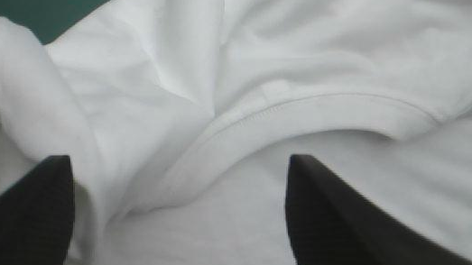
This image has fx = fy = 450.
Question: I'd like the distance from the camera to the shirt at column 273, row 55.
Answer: Roughly 10.4 inches

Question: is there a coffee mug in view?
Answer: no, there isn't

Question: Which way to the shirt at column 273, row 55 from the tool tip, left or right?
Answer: Right

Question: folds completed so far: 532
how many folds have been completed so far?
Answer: 532 folds have been completed so far.

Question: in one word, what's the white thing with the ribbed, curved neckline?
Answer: shirt

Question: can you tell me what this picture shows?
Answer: it's a close-up of a rumpled white shirt with a curved collar, with two dark gripper fingers at the bottom and a bit of dark green surface in the top left.

